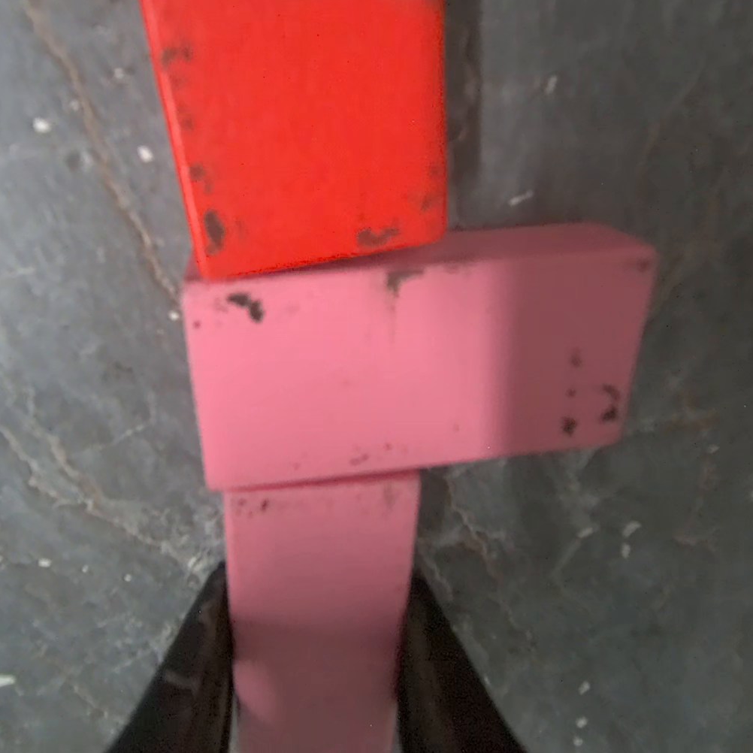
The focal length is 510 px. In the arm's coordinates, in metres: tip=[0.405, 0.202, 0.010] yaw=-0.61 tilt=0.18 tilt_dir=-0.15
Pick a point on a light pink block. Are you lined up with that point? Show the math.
Light pink block: pixel (321, 542)
Spot straight below the gripper: (323, 595)
Error right in the picture ≈ -0.002 m
Error up in the picture ≈ 0.028 m
Picture right, in the arm's axes = (cos(yaw), sin(yaw)) = (cos(-0.61), sin(-0.61)) = (0.820, -0.573)
Picture up, in the arm's axes = (-sin(yaw), cos(yaw)) = (0.573, 0.820)
Move = error right × picture right + error up × picture up = -0.002 × (0.820, -0.573) + 0.028 × (0.573, 0.820) = (0.014, 0.024) m
Goal = tip + move = (0.405, 0.202) + (0.014, 0.024) = (0.419, 0.226) m
Length of the move = √(0.014² + 0.024²) = 0.028 m
Lined up (within 0.02 m)? 0.028 ≥ 0.02, so no
